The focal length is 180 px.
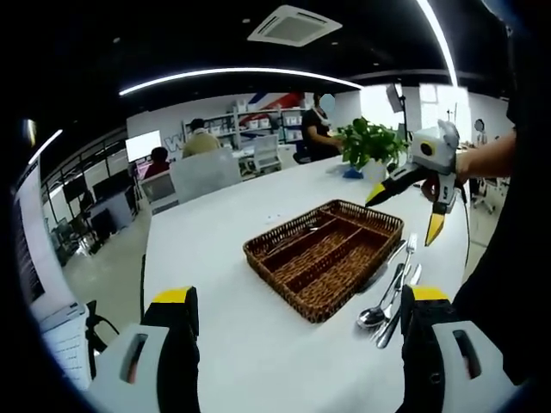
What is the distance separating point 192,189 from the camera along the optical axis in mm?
1018

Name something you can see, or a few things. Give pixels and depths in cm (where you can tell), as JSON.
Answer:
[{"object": "wicker tray", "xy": [325, 255]}, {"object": "table", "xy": [215, 249], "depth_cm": 49.2}]

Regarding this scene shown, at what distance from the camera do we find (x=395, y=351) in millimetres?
186

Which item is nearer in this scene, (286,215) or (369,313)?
(369,313)

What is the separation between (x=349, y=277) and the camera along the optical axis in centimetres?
34.5

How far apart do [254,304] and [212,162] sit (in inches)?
40.18

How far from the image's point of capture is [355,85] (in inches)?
178.22

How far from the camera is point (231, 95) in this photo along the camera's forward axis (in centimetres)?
410.7

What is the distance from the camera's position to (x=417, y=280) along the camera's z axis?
0.973 feet

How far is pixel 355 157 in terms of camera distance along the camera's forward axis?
83.6 cm

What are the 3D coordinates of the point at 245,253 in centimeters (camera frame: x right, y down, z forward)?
(-10.7, 9.5, 39.9)

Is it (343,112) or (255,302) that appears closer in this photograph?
(255,302)

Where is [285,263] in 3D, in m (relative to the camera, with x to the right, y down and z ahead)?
(-0.016, 0.120, 0.408)

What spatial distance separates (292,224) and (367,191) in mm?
447

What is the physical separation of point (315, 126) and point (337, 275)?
5.445 ft

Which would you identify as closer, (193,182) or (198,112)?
(193,182)

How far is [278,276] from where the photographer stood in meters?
0.374

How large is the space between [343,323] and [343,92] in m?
6.822
